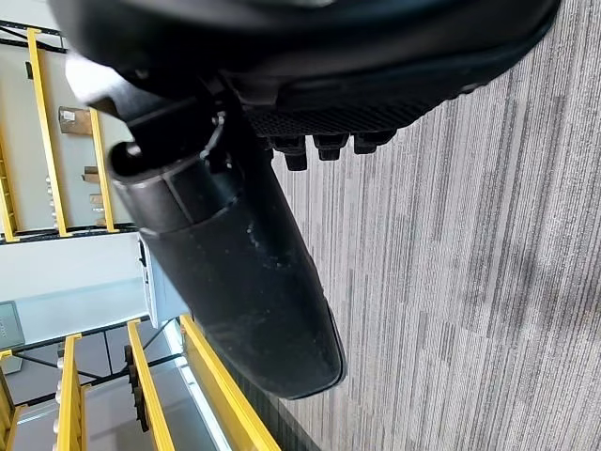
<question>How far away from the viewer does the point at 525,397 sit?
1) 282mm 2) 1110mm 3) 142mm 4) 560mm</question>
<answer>4</answer>
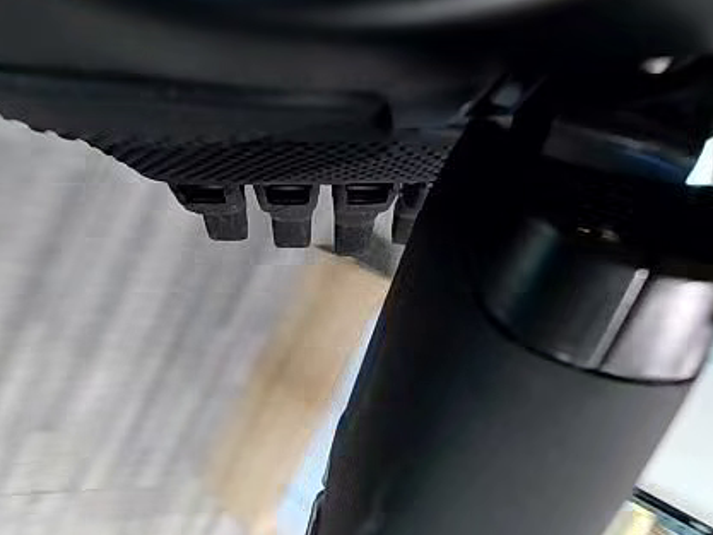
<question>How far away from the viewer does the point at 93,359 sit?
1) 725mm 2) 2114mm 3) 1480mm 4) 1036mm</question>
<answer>1</answer>
